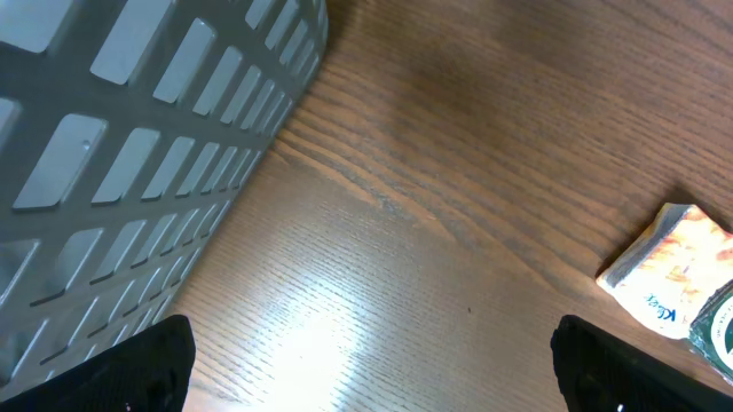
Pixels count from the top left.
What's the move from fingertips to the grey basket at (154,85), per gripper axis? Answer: Left: 66mm, then up: 56mm, then forward: 48mm.
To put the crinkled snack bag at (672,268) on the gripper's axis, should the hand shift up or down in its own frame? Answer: Down.
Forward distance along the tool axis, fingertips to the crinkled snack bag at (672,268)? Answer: 122mm.
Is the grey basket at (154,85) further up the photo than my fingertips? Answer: Yes.
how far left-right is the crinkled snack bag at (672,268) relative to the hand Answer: Right: 193mm.
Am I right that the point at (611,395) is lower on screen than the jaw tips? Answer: Yes.
